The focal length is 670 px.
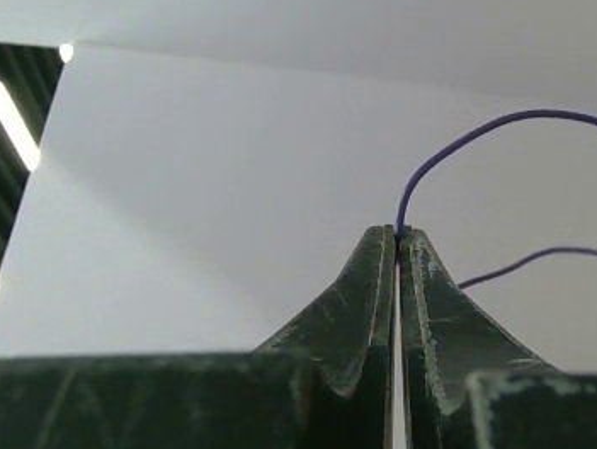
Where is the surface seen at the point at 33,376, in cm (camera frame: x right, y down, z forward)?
(-1.3, 0.7, 3.6)

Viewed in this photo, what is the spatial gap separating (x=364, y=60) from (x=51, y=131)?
466mm

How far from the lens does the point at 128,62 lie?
106.0 cm

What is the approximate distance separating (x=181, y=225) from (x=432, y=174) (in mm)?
369

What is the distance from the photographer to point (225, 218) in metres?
0.952

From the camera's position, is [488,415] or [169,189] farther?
[169,189]

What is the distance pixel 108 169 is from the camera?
0.979m

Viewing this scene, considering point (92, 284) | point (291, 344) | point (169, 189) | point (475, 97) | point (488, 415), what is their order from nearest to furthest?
point (488, 415), point (291, 344), point (92, 284), point (169, 189), point (475, 97)

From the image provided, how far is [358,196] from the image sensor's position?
973 mm

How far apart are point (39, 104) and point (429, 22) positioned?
3574 mm

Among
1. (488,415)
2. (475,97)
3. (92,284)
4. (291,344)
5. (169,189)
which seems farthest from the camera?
(475,97)

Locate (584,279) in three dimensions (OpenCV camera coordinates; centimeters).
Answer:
(41.2, 8.2, 92.8)

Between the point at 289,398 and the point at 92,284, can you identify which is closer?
the point at 289,398

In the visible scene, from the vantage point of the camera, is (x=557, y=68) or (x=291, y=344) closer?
(x=291, y=344)

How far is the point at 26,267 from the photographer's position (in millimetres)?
914

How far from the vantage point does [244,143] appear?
100.5 cm

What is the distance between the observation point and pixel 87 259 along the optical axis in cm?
92.2

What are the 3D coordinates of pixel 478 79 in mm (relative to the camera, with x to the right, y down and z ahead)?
(289, -233, 1035)

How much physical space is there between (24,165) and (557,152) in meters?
3.552

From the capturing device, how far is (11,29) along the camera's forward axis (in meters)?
1.075

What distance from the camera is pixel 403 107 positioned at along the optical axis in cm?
104.4

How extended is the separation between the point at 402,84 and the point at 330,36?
0.494 feet

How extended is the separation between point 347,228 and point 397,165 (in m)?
0.130
